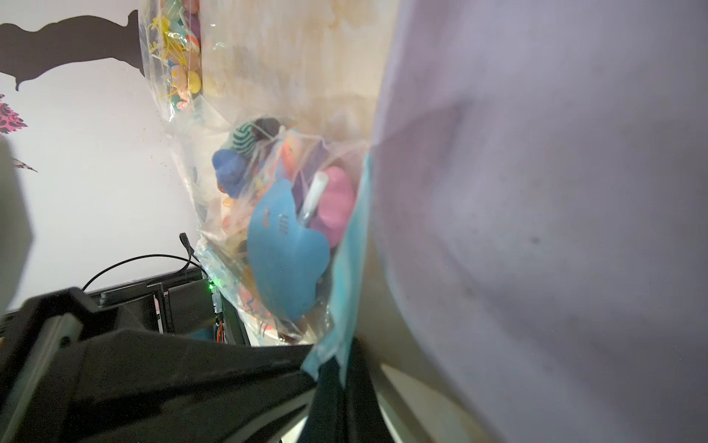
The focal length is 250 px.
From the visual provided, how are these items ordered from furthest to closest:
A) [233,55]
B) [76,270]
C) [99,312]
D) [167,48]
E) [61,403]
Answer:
[76,270], [167,48], [233,55], [99,312], [61,403]

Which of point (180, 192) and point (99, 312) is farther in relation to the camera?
point (180, 192)

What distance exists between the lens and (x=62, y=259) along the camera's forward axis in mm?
503

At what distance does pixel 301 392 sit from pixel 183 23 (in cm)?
33.7

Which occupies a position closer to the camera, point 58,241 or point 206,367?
point 206,367

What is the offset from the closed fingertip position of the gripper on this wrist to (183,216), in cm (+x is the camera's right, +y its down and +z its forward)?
(-38.2, -4.5, 48.8)

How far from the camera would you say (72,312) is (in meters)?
0.09

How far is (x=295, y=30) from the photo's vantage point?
0.10 metres

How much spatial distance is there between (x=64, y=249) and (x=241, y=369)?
667 millimetres

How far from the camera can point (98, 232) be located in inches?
20.13

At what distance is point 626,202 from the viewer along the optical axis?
0.03 meters

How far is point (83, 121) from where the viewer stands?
1.378ft

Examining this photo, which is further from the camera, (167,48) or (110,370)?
(167,48)

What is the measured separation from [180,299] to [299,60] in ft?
1.11

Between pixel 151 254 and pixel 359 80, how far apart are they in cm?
69.4

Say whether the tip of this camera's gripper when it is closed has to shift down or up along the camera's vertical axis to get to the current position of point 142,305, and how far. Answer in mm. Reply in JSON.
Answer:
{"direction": "down", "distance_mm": 51}

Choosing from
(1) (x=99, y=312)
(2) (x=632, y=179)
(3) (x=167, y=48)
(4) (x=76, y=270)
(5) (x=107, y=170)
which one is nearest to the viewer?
(2) (x=632, y=179)

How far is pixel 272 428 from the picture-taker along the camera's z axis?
9.2 cm

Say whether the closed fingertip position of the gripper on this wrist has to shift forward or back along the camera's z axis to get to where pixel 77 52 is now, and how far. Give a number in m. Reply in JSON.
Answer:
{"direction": "forward", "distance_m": 0.285}

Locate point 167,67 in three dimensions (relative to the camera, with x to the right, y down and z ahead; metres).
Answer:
(-0.208, -0.161, 0.290)

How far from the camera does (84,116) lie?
0.42 metres

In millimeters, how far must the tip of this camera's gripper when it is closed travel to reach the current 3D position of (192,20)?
330

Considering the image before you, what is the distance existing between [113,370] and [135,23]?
532 mm

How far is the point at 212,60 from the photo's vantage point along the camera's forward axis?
0.24m

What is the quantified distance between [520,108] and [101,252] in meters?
0.74

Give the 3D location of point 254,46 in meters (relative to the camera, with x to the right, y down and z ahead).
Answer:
(-0.051, -0.088, 0.139)

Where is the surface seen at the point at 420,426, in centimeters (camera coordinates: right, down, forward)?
(2.3, 5.9, 7.5)
